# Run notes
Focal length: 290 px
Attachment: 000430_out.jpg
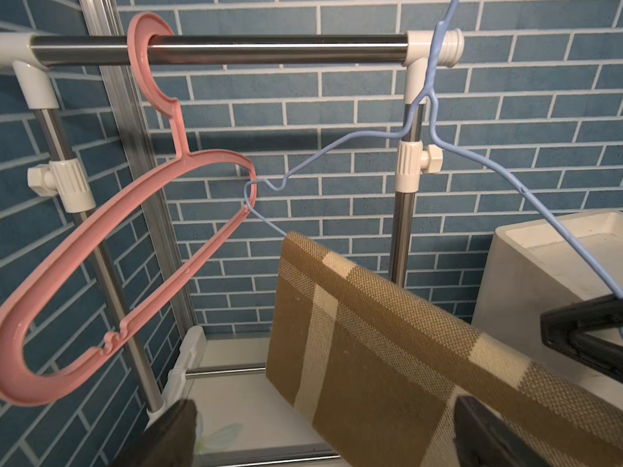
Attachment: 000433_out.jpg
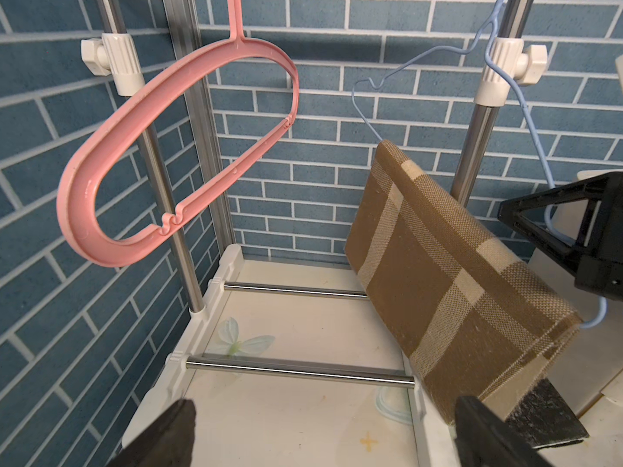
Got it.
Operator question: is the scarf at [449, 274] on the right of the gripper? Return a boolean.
True
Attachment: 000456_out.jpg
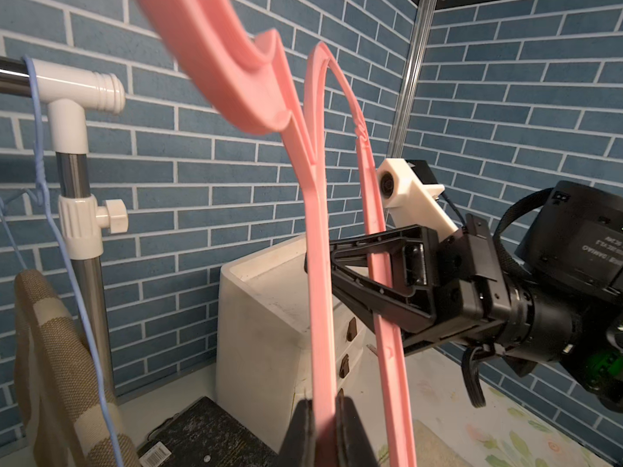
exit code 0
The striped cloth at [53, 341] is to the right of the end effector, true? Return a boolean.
False
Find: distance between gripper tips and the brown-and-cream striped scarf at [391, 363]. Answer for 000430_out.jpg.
About 6.0 inches
